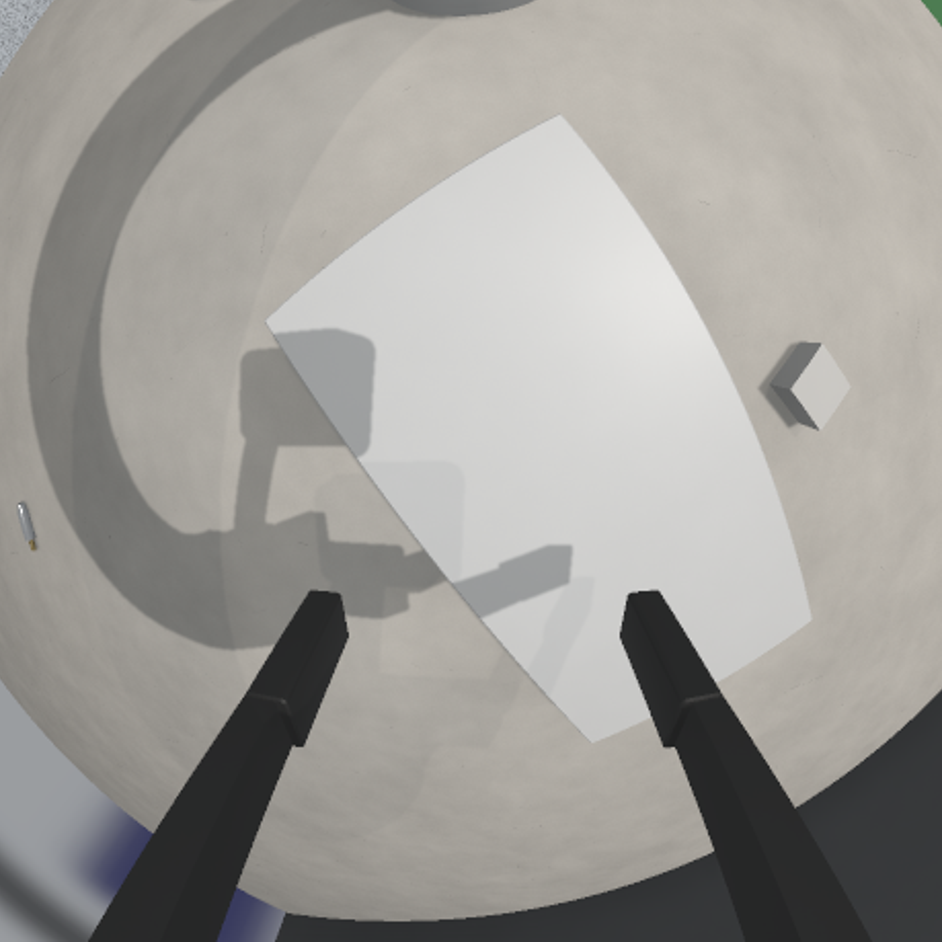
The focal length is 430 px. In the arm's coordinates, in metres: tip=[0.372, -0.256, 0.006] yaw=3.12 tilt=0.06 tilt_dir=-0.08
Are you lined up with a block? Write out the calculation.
Block: at (811, 384)
Where the gripper would land: (491, 546)
Error right in the picture ≈ 0.128 m
Error up in the picture ≈ 0.056 m
Picture right, in the arm's axes = (cos(yaw), sin(yaw)) = (cos(3.12), sin(3.12)) = (-1.000, 0.022)
Picture up, in the arm's axes = (-sin(yaw), cos(yaw)) = (-0.022, -1.000)
Move = error right × picture right + error up × picture up = 0.128 × (-1.000, 0.022) + 0.056 × (-0.022, -1.000) = (-0.129, -0.053) m
Goal = tip + move = (0.372, -0.256) + (-0.129, -0.053) = (0.243, -0.309) m
Length of the move = √((-0.129)² + (-0.053)²) = 0.139 m
Lined up (within 0.02 m)? 0.139 ≥ 0.02, so no
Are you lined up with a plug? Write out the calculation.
Plug: at (25, 524)
Where the gripper would land: (491, 546)
Error right in the picture ≈ -0.364 m
Error up in the picture ≈ -0.039 m, after correcting for the viewing angle (in raw pixels, the point is above the landing spot)
Picture right, in the arm's axes = (cos(yaw), sin(yaw)) = (cos(3.12), sin(3.12)) = (-1.000, 0.022)
Picture up, in the arm's axes = (-sin(yaw), cos(yaw)) = (-0.022, -1.000)
Move = error right × picture right + error up × picture up = -0.364 × (-1.000, 0.022) + (-0.039) × (-0.022, -1.000) = (0.365, 0.031) m
Goal = tip + move = (0.372, -0.256) + (0.365, 0.031) = (0.737, -0.225) m
Length of the move = √(0.365² + 0.031²) = 0.366 m
Lined up (within 0.02 m)? 0.366 ≥ 0.02, so no
